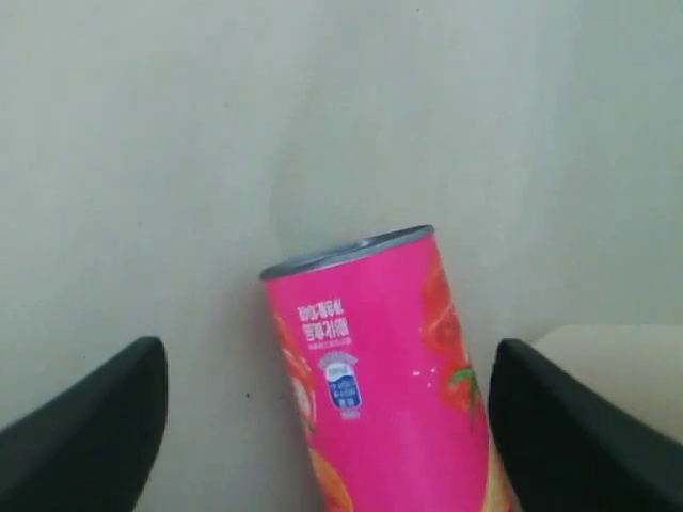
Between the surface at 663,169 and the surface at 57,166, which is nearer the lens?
The surface at 57,166.
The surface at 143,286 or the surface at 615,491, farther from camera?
The surface at 143,286.
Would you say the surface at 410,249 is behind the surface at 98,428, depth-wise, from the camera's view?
Yes.
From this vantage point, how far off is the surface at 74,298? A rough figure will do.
0.18 meters.
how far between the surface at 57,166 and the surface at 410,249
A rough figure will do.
0.13 meters.
